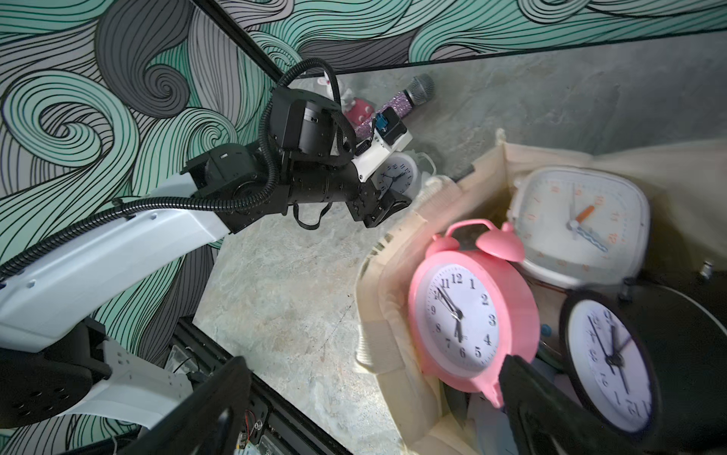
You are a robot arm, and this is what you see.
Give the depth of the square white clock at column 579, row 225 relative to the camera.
approx. 20.1 cm
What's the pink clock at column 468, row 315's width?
approx. 10.7 cm
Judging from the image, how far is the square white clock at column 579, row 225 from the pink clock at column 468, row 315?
approx. 10.9 cm
